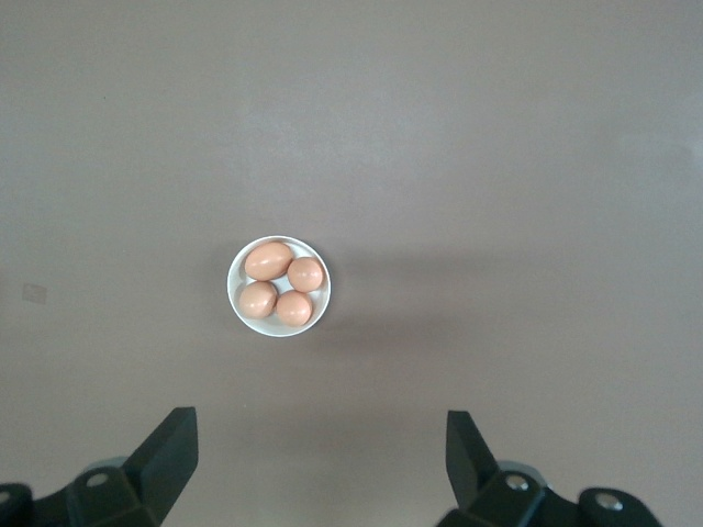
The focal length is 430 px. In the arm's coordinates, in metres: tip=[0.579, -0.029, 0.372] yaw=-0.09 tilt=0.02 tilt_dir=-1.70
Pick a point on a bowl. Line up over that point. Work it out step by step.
Bowl: at (269, 326)
Where the gripper would land: (342, 273)
Offset right in the image ≈ -0.086 m
Offset up in the image ≈ -0.057 m
Image right, in the arm's axes = (cos(yaw), sin(yaw)) = (cos(-0.09), sin(-0.09)) = (0.996, -0.090)
Image up, in the arm's axes = (-sin(yaw), cos(yaw)) = (0.090, 0.996)
Move = offset right × image right + offset up × image up = -0.086 × (0.996, -0.090) + (-0.057) × (0.090, 0.996) = (-0.091, -0.049) m
Goal = tip + move = (0.579, -0.029) + (-0.091, -0.049) = (0.488, -0.078) m
Length of the move = √((-0.091)² + (-0.049)²) = 0.103 m
Lined up before the move (within 0.02 m)? 0.103 ≥ 0.02, so no
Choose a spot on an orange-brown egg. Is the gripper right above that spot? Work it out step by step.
Orange-brown egg: at (257, 299)
Where the gripper would land: (342, 273)
Offset right in the image ≈ -0.097 m
Offset up in the image ≈ -0.022 m
Image right, in the arm's axes = (cos(yaw), sin(yaw)) = (cos(-0.09), sin(-0.09)) = (0.996, -0.090)
Image up, in the arm's axes = (-sin(yaw), cos(yaw)) = (0.090, 0.996)
Move = offset right × image right + offset up × image up = -0.097 × (0.996, -0.090) + (-0.022) × (0.090, 0.996) = (-0.099, -0.013) m
Goal = tip + move = (0.579, -0.029) + (-0.099, -0.013) = (0.480, -0.042) m
Length of the move = √((-0.099)² + (-0.013)²) = 0.100 m
Lined up (within 0.02 m)? 0.100 ≥ 0.02, so no
